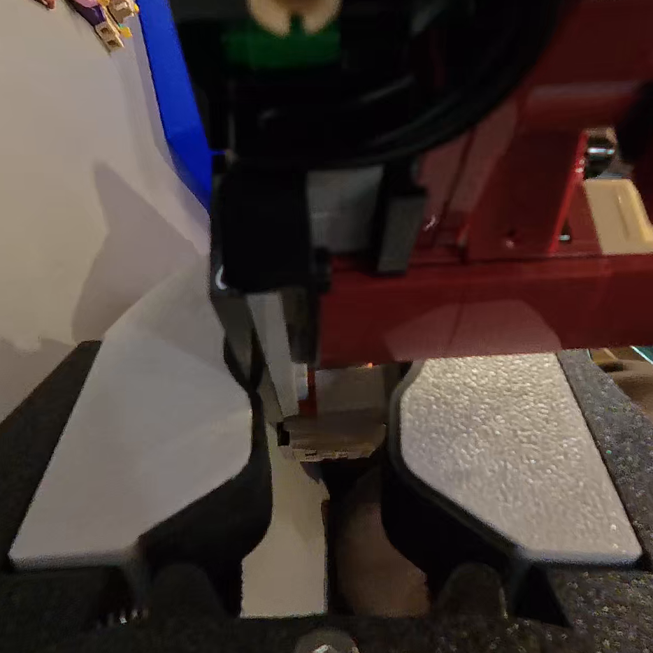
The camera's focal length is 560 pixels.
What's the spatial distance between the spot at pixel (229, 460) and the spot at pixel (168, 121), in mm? About 324 millimetres.
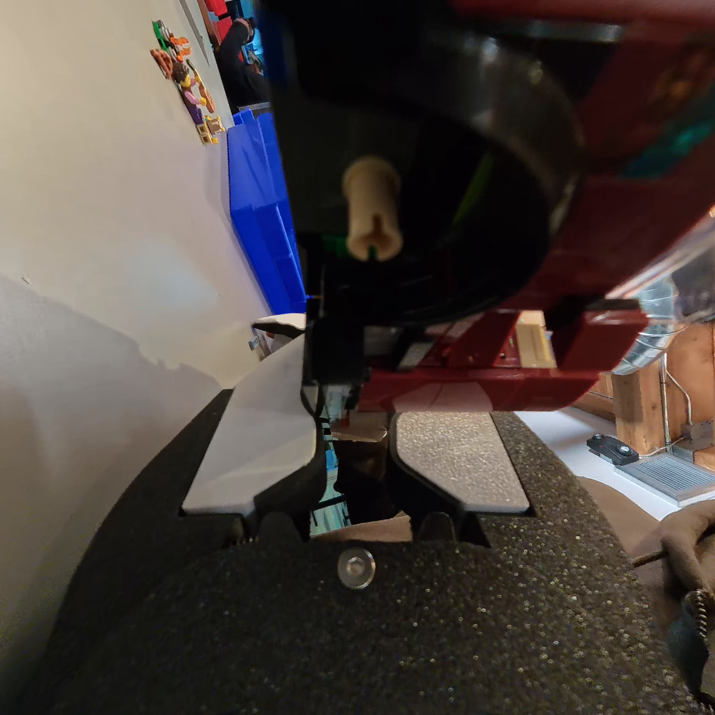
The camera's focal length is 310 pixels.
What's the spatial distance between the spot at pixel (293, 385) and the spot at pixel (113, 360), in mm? About 57 millimetres.
